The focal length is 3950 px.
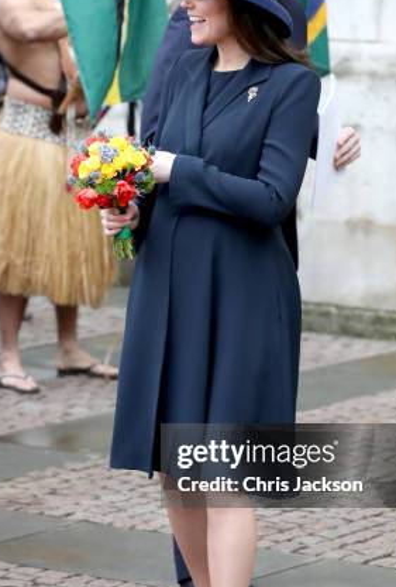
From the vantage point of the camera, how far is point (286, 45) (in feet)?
33.0

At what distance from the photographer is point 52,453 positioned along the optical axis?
1600cm

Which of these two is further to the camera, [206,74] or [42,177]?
[42,177]

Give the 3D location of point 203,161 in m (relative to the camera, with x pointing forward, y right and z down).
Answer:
(9.78, 0.01, -0.33)

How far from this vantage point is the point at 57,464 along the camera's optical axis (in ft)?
51.1

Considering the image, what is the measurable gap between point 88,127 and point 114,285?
5870 mm

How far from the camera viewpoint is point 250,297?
9.87 m

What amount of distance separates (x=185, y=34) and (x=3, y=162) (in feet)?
24.4

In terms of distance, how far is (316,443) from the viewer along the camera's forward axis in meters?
10.6

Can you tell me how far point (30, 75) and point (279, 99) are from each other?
8.72 meters

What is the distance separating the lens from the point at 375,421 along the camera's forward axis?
17226 mm

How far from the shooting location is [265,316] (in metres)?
9.91

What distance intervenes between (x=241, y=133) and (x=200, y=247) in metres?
0.32

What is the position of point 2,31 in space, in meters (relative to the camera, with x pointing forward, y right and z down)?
(18.30, -0.91, -1.21)

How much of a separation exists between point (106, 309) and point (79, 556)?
10.4 m

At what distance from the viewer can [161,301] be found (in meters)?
9.99

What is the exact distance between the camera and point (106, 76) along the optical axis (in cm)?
1667

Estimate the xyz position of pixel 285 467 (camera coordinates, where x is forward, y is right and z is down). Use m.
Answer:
(10.11, 0.22, 0.45)

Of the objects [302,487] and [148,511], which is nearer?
[302,487]

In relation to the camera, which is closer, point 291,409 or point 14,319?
point 291,409

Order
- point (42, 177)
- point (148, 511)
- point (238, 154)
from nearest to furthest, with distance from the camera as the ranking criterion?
1. point (238, 154)
2. point (148, 511)
3. point (42, 177)

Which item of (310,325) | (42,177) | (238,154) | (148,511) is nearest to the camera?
(238,154)

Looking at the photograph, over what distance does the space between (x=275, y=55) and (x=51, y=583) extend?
2.79 metres
